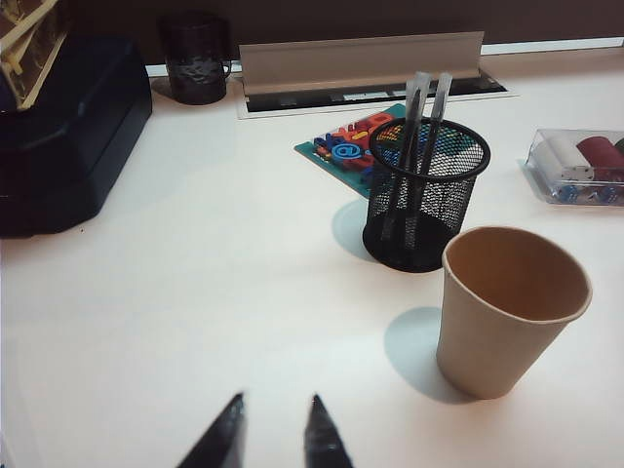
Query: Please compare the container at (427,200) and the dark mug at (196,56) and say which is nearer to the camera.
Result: Going with the container.
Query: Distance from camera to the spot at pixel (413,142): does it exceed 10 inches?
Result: yep
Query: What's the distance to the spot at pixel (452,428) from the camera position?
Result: The spot at pixel (452,428) sits about 10.7 inches away.
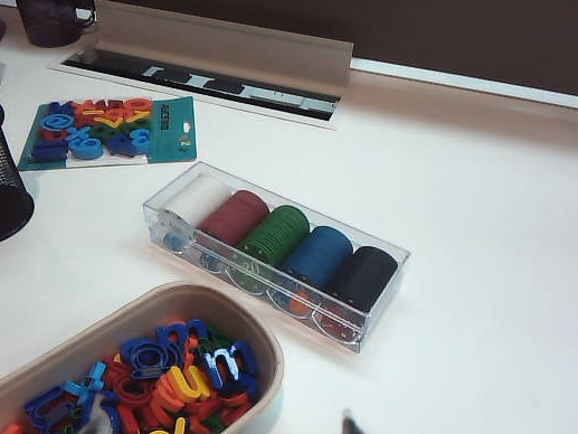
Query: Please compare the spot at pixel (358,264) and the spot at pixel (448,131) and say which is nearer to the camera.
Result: Going with the spot at pixel (358,264).
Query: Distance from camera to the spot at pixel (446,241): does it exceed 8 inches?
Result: yep
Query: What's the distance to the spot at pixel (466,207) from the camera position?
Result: The spot at pixel (466,207) sits about 19.5 inches away.
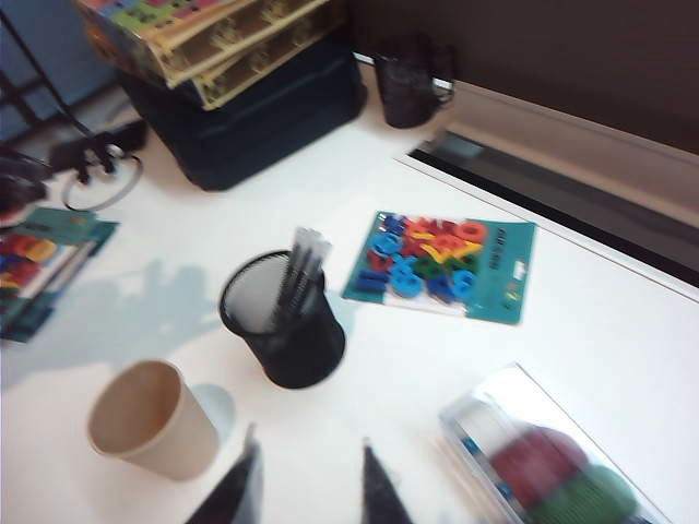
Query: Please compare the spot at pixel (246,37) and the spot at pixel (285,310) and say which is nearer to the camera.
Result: Going with the spot at pixel (285,310).
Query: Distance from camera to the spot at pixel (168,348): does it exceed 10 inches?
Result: yep
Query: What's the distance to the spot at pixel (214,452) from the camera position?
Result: The spot at pixel (214,452) sits about 16.6 inches away.
